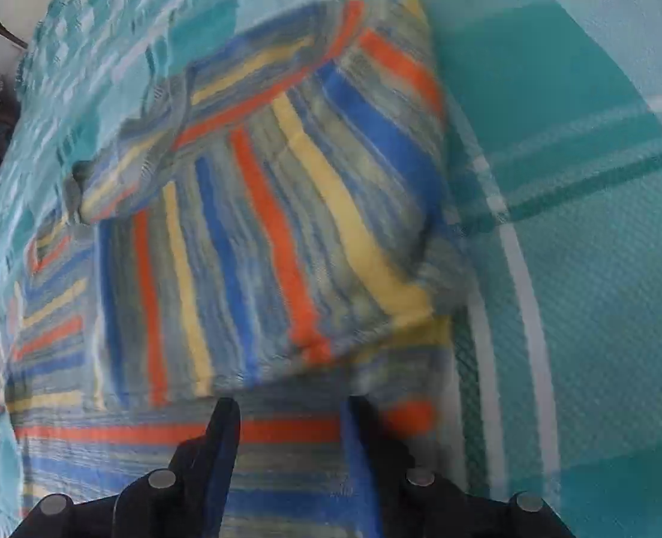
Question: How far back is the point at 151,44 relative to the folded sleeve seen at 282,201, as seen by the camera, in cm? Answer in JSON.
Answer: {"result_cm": 13.9}

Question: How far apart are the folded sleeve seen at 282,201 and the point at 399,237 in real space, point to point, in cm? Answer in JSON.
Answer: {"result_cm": 5.6}

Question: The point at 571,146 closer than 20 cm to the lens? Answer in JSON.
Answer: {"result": true}

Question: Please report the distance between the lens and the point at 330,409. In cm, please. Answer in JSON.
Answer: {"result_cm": 11.7}

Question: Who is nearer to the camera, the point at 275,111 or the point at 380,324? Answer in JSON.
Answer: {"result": "point at 380,324"}

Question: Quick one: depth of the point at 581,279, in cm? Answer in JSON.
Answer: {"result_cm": 9.0}

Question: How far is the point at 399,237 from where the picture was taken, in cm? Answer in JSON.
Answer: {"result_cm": 10.6}

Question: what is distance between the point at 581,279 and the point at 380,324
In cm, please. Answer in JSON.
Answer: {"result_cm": 6.4}

